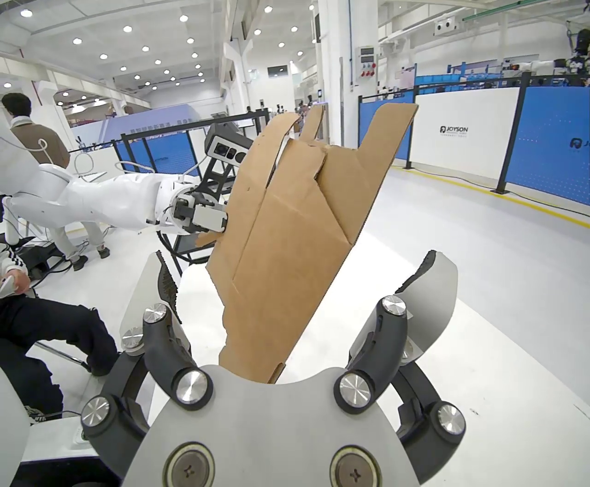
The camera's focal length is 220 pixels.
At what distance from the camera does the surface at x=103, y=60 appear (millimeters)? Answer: 4200 mm
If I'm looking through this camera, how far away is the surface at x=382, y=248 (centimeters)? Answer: 61.5 cm
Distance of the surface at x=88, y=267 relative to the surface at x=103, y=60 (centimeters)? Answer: 483.8 cm
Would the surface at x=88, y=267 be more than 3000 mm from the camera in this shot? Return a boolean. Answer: false
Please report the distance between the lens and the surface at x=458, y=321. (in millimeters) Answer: 383 mm
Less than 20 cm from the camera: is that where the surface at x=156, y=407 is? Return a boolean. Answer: false
